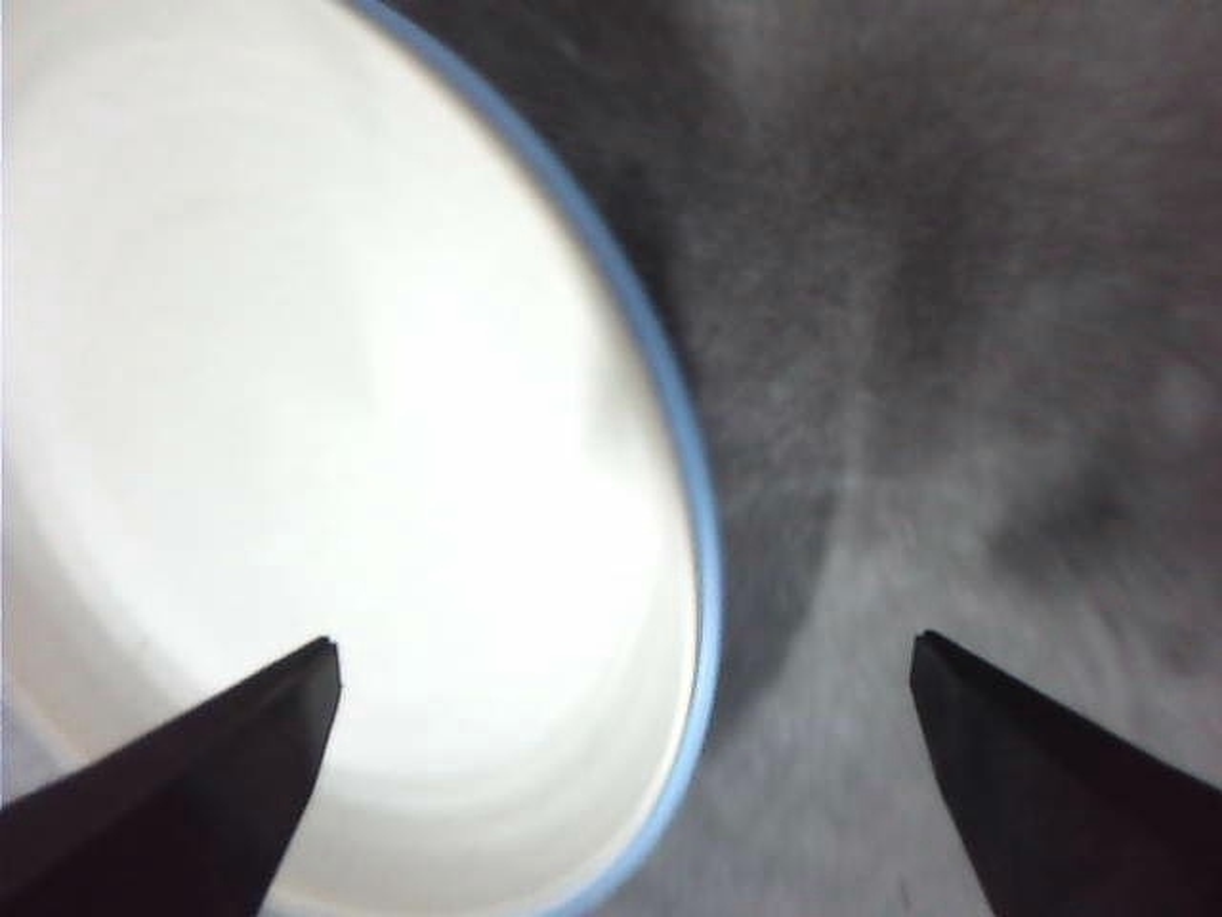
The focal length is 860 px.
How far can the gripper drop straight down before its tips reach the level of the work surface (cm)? 3.8 centimeters
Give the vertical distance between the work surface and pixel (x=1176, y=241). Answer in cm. 0.0 centimeters
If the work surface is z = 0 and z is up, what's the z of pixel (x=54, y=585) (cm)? 1.8 centimeters
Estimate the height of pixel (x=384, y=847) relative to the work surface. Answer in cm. 1.6 centimeters
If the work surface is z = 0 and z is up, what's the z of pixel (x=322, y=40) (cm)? 1.6 centimeters
